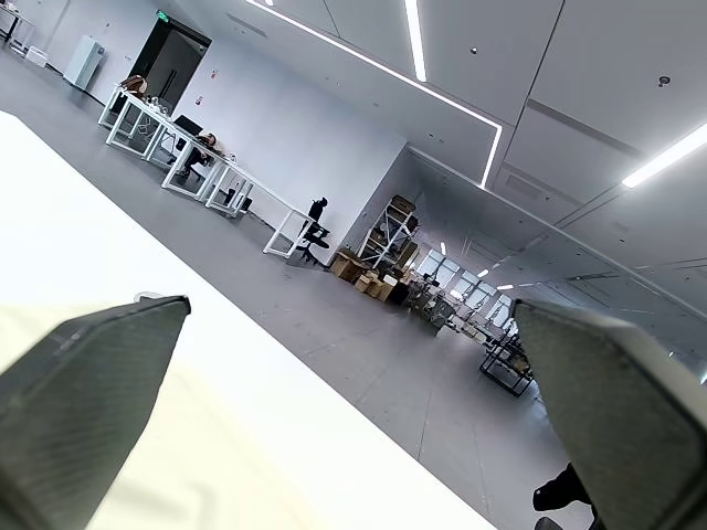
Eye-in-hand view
Along the viewing direction, how far away is pixel (101, 279)? -> Approx. 0.381 meters.
What's the depth of pixel (143, 409) in this frame? -> Approx. 0.076 meters.
which of pixel (441, 510) and pixel (141, 245) does the camera see from farther away -> Pixel (141, 245).
Is pixel (101, 215) at a shallower depth than pixel (278, 426)? -> No.
How far away does pixel (71, 183) sit from the point where this was shot? -> Approx. 0.569 meters.
